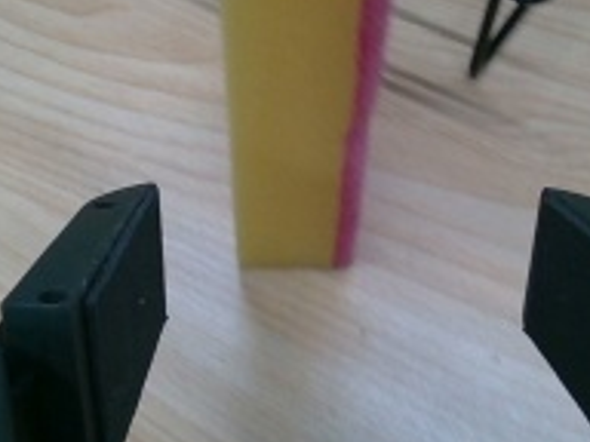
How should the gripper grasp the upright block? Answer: Gently, from both sides
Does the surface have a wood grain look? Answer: Yes, it does
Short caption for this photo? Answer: Gripper facing a yellow-and-pink block
For this image, is the upright yellow-and-pink sponge at (302, 41) less than 0.08m away from the camera? (Y/N) Answer: N
